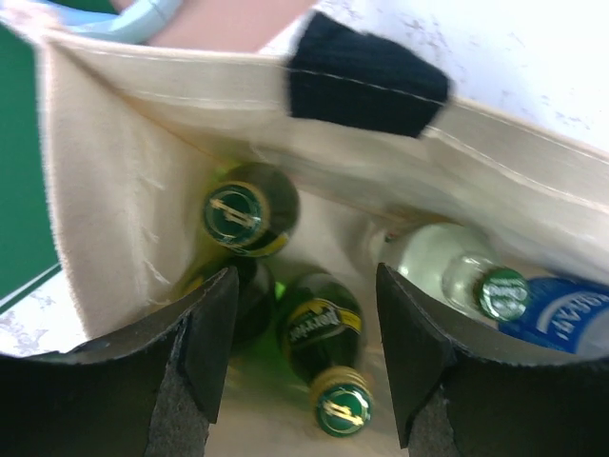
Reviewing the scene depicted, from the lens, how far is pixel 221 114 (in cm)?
10.7

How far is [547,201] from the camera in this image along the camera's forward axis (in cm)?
11.6

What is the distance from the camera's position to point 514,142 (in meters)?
0.092

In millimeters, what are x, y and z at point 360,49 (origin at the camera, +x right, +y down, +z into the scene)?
(11, -39, 80)

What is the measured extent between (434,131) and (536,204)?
0.050m

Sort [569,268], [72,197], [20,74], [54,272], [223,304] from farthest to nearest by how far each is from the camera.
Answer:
1. [54,272]
2. [20,74]
3. [569,268]
4. [223,304]
5. [72,197]

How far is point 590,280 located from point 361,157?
6.28 inches

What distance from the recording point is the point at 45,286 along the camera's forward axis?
333mm

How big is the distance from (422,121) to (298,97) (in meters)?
0.031

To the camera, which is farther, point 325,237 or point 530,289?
point 325,237

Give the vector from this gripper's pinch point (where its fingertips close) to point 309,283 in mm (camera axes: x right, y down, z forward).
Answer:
(1, 22, 135)

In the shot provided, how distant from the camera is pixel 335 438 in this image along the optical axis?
0.545 feet

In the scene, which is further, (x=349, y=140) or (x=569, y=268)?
(x=569, y=268)

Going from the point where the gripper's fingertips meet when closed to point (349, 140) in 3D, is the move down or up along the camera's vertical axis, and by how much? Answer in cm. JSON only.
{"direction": "up", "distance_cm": 5.1}

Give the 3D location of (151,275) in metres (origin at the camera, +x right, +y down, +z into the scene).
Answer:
(-0.048, 0.014, 0.113)

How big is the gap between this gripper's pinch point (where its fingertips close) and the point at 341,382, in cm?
5.2

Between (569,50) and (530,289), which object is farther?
(569,50)

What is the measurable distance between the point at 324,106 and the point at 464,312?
0.159 m

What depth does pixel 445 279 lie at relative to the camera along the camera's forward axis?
21.4 centimetres

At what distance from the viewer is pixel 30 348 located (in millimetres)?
336

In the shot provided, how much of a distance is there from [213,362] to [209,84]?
0.257 ft

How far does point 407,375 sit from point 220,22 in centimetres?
32.8

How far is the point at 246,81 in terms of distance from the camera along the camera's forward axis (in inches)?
3.44

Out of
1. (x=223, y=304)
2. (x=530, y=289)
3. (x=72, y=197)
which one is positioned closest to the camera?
(x=72, y=197)

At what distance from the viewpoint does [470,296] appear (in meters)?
0.189

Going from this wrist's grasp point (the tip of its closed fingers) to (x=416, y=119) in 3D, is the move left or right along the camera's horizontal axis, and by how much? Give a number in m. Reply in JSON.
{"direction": "right", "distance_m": 0.028}

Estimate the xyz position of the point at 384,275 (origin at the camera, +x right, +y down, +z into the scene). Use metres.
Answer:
(0.027, 0.016, 0.134)
